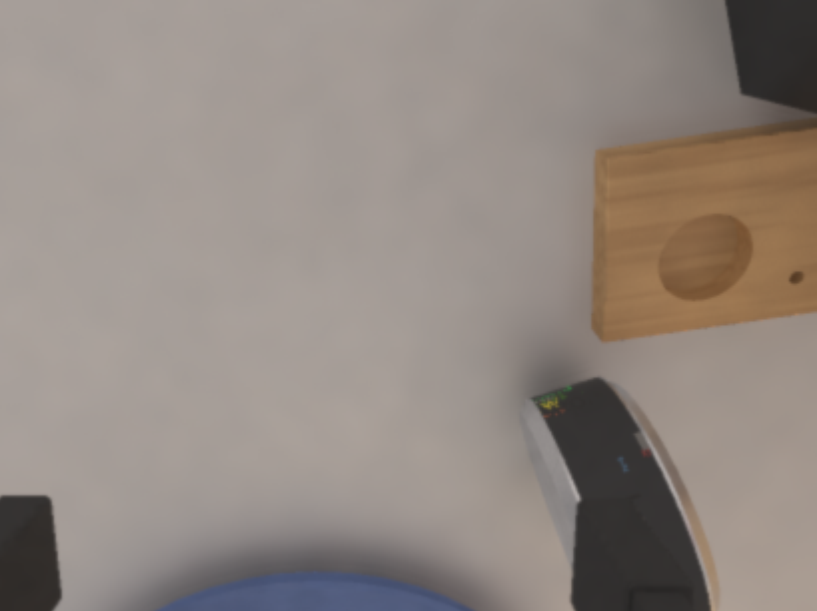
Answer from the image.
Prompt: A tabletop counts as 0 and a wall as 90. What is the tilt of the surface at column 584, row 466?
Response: 66 degrees

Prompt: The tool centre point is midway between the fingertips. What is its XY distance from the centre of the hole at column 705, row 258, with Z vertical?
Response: 13.5 centimetres

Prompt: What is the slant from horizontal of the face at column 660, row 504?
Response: 43 degrees

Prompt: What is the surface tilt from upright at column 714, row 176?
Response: 90 degrees

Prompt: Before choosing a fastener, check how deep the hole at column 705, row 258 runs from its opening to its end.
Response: 0.9 centimetres

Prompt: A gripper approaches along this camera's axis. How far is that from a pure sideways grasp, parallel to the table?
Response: 62 degrees

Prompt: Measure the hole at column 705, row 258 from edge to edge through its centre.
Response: 3.3 centimetres

